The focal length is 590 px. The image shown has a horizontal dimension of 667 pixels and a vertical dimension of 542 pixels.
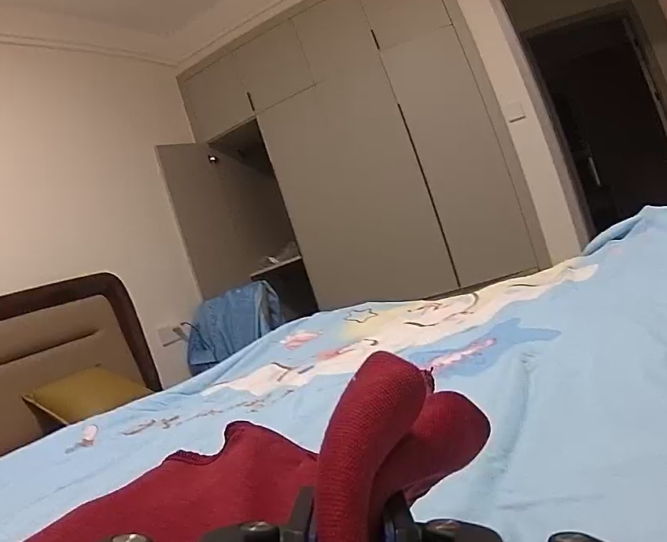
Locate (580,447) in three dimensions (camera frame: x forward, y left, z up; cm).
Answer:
(38.4, -18.1, -12.4)

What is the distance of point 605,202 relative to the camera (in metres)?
3.91

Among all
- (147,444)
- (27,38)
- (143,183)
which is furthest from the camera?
(143,183)

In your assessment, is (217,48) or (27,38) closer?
(27,38)

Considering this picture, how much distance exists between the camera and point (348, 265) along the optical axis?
3.24 metres

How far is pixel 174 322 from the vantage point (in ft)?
9.89

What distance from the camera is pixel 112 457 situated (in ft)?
3.23

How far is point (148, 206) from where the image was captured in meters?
3.11

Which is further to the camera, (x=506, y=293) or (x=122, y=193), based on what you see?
(x=122, y=193)

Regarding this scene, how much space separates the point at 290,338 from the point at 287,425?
0.96 meters

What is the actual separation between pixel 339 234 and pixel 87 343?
153.0cm

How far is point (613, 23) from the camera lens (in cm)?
370.6

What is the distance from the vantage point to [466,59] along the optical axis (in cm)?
281.1

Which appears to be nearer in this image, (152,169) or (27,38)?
(27,38)

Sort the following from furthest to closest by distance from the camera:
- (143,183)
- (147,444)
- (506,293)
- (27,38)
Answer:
1. (143,183)
2. (27,38)
3. (506,293)
4. (147,444)

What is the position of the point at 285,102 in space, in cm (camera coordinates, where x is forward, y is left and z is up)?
(330.7, 28.2, 98.9)

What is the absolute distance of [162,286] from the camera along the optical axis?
9.936ft

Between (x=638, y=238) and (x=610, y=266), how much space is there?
227 millimetres

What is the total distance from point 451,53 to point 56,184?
2072 mm

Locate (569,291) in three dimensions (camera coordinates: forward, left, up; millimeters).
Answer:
(1011, -433, -28)

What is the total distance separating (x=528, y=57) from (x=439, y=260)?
3.961ft

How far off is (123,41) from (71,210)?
4.220 ft

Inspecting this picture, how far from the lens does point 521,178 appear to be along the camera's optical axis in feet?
9.10
